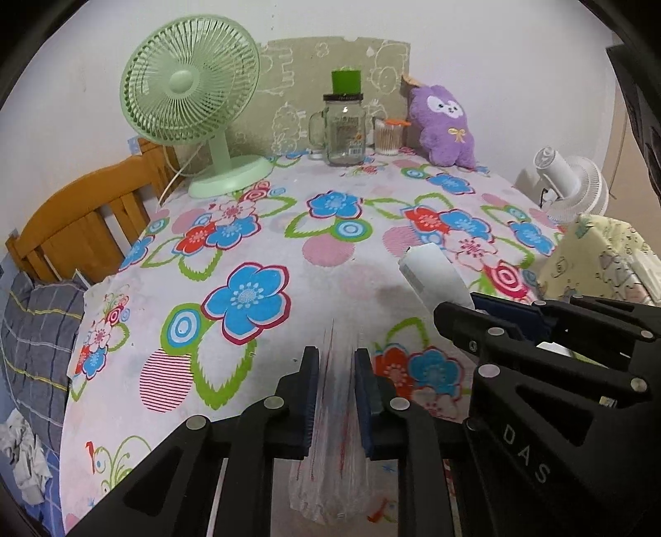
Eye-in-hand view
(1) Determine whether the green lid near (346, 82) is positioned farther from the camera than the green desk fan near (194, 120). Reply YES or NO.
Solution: YES
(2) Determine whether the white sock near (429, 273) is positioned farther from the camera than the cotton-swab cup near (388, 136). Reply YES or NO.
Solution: NO
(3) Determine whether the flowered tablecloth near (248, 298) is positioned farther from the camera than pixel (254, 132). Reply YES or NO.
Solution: NO
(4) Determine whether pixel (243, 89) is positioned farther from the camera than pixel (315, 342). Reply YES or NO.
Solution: YES
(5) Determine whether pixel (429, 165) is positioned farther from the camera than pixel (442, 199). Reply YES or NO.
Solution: YES
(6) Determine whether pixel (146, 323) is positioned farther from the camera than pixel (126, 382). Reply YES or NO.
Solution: YES
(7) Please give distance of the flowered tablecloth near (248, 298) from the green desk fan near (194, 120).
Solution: Around 27.5 cm
